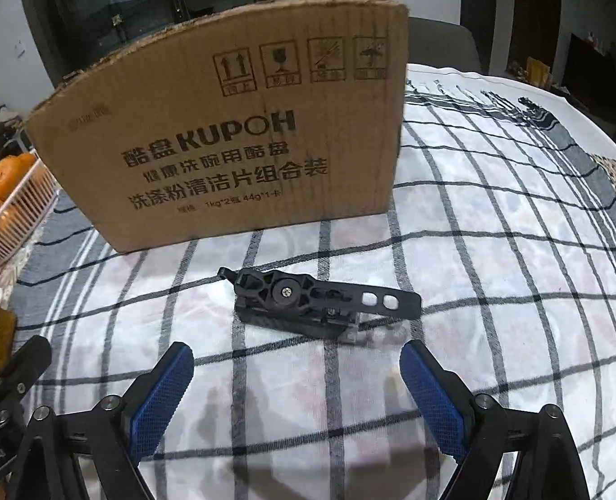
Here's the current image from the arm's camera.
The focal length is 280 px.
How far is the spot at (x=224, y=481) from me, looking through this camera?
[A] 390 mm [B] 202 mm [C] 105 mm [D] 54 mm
[C] 105 mm
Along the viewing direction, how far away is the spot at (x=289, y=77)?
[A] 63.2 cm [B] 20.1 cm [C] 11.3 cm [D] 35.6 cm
[C] 11.3 cm
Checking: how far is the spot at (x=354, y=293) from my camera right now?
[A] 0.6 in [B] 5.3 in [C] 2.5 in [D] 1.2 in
[B] 5.3 in
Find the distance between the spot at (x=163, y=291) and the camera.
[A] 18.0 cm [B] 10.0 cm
[A] 18.0 cm
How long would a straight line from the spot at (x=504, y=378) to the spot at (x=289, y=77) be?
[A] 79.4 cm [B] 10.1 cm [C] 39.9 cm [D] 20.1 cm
[D] 20.1 cm
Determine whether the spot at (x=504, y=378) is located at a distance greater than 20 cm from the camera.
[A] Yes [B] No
[B] No
